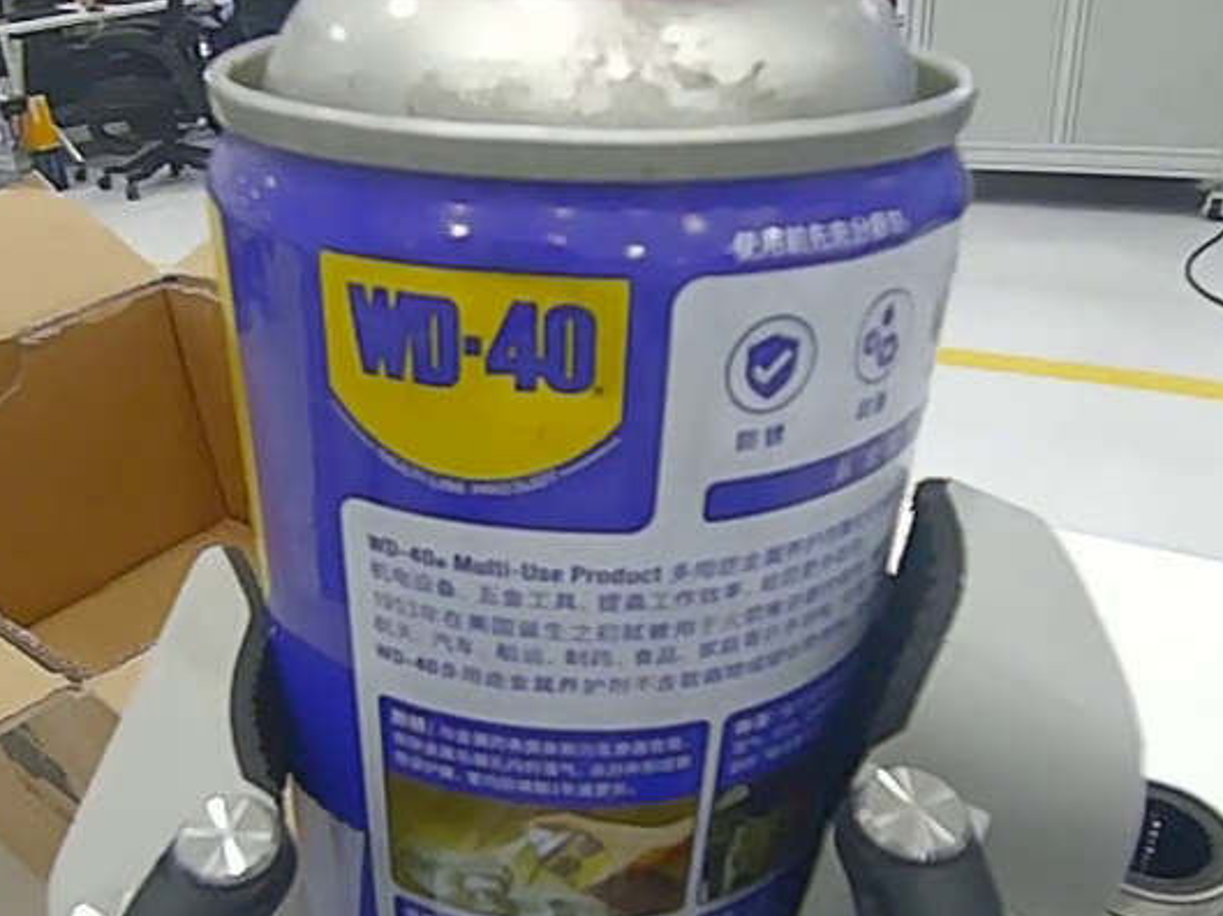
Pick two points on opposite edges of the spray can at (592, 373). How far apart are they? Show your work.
True size ≈ 5.6 cm
Opposite edges: (239, 373), (932, 373)
Size in the image = 932 − 239 = 693 px
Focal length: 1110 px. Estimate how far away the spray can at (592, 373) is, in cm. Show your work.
Distance = focal length × true size / size in the image = 1110 × 5.6 / 693 = 9.0 cm
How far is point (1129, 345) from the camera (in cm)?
238.3
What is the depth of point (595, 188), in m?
0.07
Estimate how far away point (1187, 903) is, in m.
0.31
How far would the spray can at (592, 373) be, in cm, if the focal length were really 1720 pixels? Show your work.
Distance = focal length × true size / size in the image = 1720 × 5.6 / 693 = 13.9 cm
